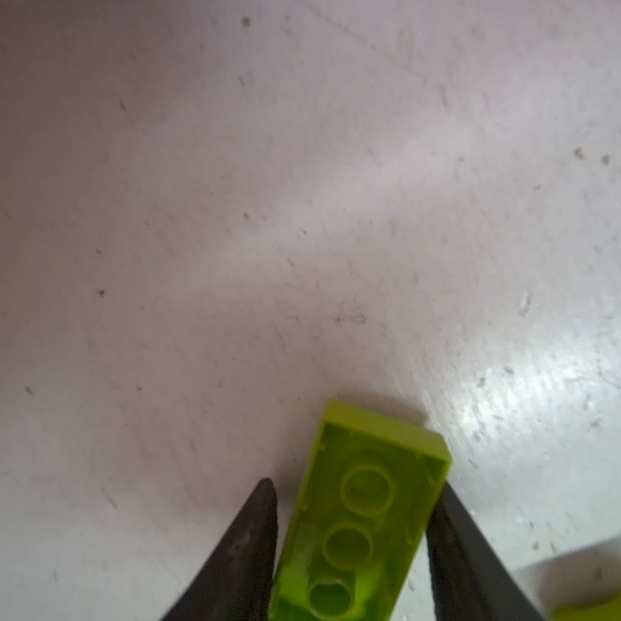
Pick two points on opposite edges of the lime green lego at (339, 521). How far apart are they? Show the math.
Real span ≈ 3.0 cm
Edges: (295, 508), (418, 545)
Span in pixels = √((418 − 295)² + (545 − 508)²) = 128 px
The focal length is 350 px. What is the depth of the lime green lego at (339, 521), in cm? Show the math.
Depth = focal length × real span ÷ span in pixels = 350 × 3.0 ÷ 128 = 8.2 cm
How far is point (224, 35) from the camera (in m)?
0.077
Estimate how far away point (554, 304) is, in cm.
8.5
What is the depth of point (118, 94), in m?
0.081
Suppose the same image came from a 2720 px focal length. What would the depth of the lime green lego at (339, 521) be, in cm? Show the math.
Depth = focal length × real span ÷ span in pixels = 2720 × 3.0 ÷ 128 = 63.8 cm
